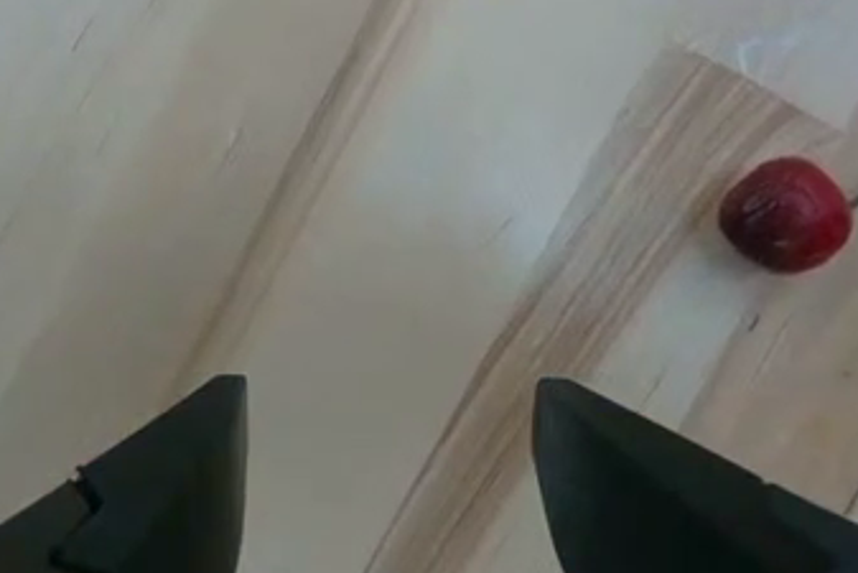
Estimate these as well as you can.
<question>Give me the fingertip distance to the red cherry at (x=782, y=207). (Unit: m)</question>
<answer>approx 0.099 metres</answer>
